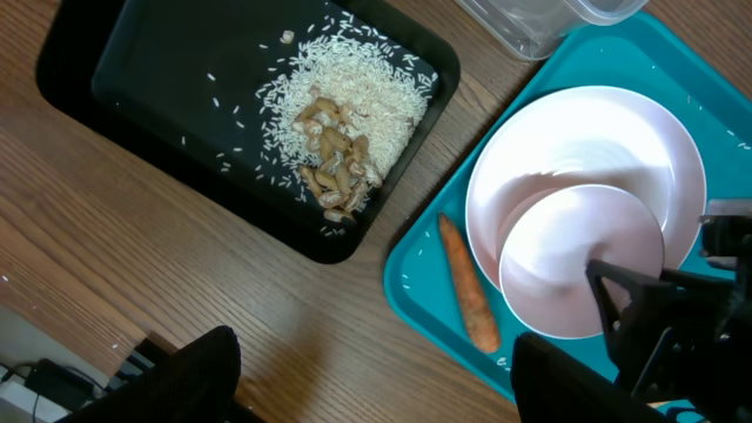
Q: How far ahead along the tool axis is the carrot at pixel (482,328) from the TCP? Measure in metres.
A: 0.169 metres.
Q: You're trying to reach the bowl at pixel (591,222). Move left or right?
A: Going by the photo, right.
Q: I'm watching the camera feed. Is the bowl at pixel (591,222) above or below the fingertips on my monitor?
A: In the frame, the bowl at pixel (591,222) is above the fingertips.
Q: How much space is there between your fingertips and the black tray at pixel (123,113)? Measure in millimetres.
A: Around 327 millimetres, I'd say.
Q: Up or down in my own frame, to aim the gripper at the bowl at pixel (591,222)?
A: To aim directly at the bowl at pixel (591,222), the end effector must shift, in its own frame, down.
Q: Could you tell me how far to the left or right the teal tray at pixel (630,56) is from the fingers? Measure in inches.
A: Roughly 7.8 inches right for the teal tray at pixel (630,56).
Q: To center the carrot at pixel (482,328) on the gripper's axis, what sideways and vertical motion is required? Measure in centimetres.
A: The in-plane displacement from the gripper axis to the carrot at pixel (482,328) amounts to 8.7 centimetres right and 15.2 centimetres down.
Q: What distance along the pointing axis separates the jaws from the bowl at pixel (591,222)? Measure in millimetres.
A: Estimated 202 millimetres.
